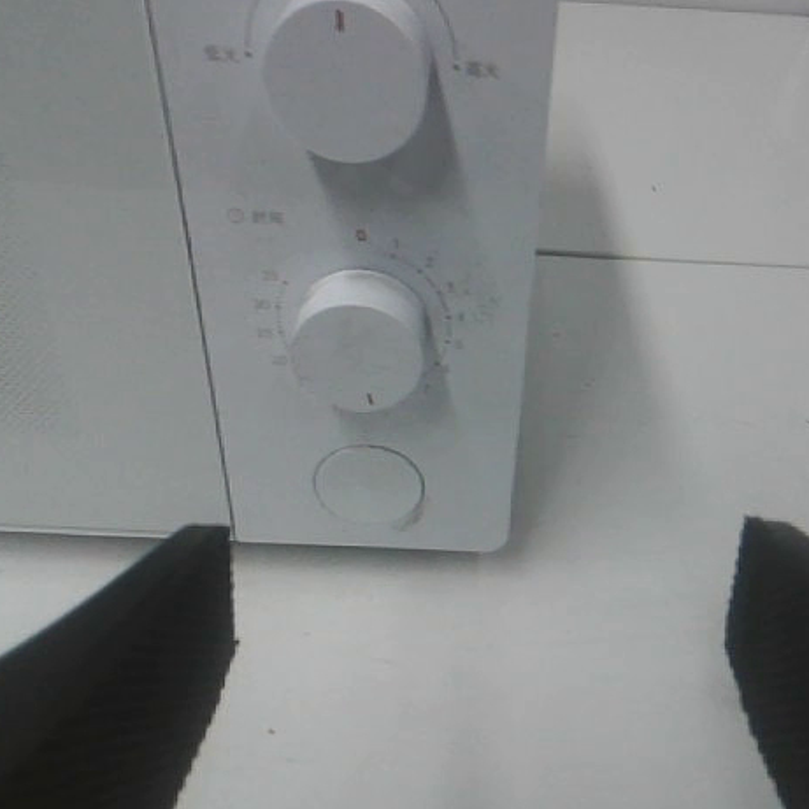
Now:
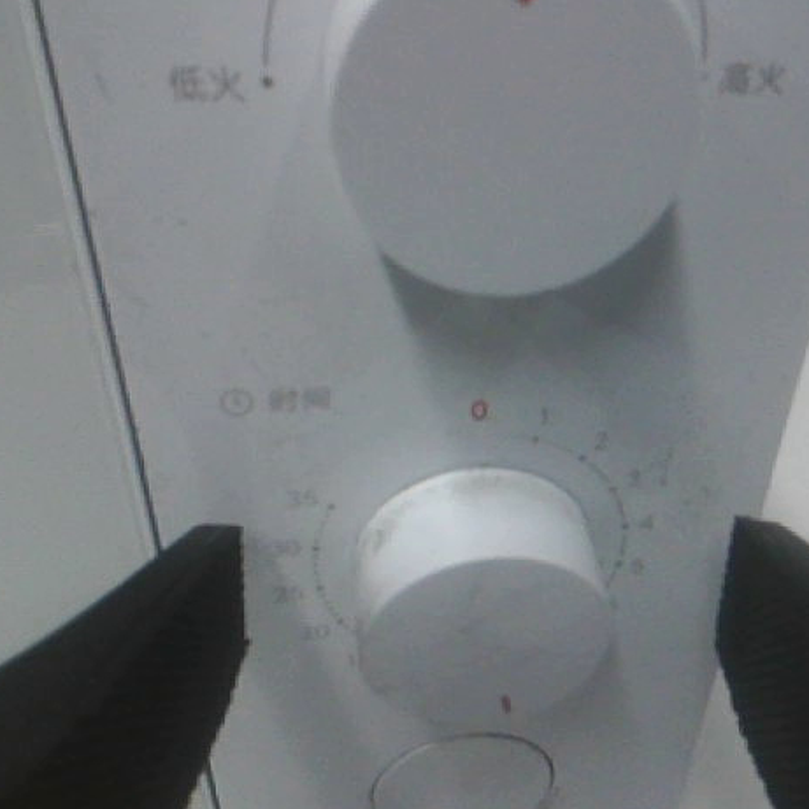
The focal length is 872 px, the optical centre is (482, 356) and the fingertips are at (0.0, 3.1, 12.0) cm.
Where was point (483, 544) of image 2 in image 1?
[350, 299]
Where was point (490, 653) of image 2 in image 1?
[358, 364]
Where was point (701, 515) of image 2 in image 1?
[491, 315]
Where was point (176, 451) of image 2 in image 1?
[206, 239]
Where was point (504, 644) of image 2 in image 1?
[365, 360]
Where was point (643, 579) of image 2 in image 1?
[463, 353]
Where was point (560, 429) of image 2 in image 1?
[405, 252]
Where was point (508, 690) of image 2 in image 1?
[370, 390]
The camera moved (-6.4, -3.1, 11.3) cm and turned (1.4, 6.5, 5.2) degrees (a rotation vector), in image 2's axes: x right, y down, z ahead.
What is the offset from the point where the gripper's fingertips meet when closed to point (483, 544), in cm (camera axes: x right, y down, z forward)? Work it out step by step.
In image 1: (350, 299)
Lens distortion: small
Without the rotation = (350, 299) rotated by (-1.4, -6.5, -5.2) degrees = (243, 336)
Parallax in x = 243 − 483 = -240 px
Pixels from centre = 243 − 482 = -239 px
Depth = (focal length × move right − pixels from centre × move ahead) ÷ parallax = (872 × (-6.4) − (-239) × 11.3) ÷ (-240) = (-5580.8 − (-2700.7)) ÷ (-240) = -2880.1 ÷ (-240) = 12.0 cm
Right of the camera = (x − centre x) × depth ÷ focal length = (483 − 482) × 12.0 ÷ 872 = 0.0 cm
Down from the camera = (y − centre y) × depth ÷ focal length = (544 − 356) × 12.0 ÷ 872 = 2.6 cm
Offset = (right, down, depth) − fingertips = (0.0, 2.6, 12.0) − (0.0, 3.1, 12.0) = (0.0, -0.5, 0.0) cm
Between the fingers? yes
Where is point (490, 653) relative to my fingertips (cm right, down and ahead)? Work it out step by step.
In image 1: (358, 364)
Lens distortion: small
Without the rotation = (358, 364) rotated by (-1.4, -6.5, -5.2) degrees = (257, 402)
Parallax in y = 402 − 653 = -251 px
Pixels from centre = 402 − 356 = 46 px
Depth = (focal length × move down − pixels from centre × move ahead) ÷ parallax = (872 × (-3.1) − 46 × 11.3) ÷ (-251) = (-2703.2 − 519.8) ÷ (-251) = -3223 ÷ (-251) = 12.8 cm
Right of the camera = (x − centre x) × depth ÷ focal length = (490 − 482) × 12.8 ÷ 872 = 0.1 cm
Down from the camera = (y − centre y) × depth ÷ focal length = (653 − 356) × 12.8 ÷ 872 = 4.4 cm
Offset = (right, down, depth) − fingertips = (0.1, 4.4, 12.8) − (0.0, 3.1, 12.0) = (0.1, 1.3, 0.8) cm
Between the fingers? maybe
